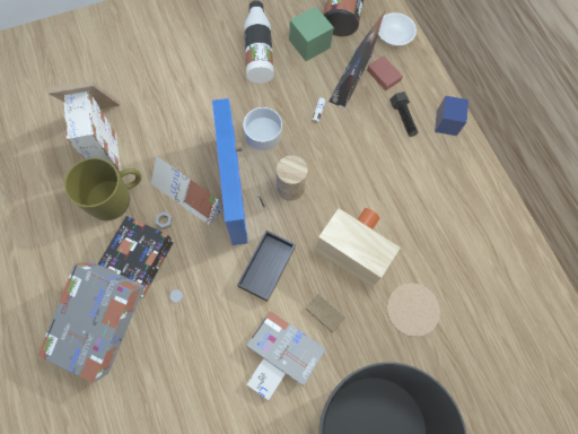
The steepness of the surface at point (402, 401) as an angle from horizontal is 0 degrees.
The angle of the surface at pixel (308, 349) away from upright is 75 degrees.
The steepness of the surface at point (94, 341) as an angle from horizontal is 21 degrees.
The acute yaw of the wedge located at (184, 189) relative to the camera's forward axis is 59 degrees.
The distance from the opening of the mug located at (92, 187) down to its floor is 81 mm.
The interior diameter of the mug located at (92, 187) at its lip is 81 mm.
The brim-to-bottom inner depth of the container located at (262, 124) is 33 mm.
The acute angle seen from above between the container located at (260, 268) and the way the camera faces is 22 degrees.
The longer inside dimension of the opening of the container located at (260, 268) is 100 mm.
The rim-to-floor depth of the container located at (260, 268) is 21 mm.
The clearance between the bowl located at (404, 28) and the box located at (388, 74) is 27 mm.
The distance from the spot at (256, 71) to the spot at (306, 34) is 118 mm.
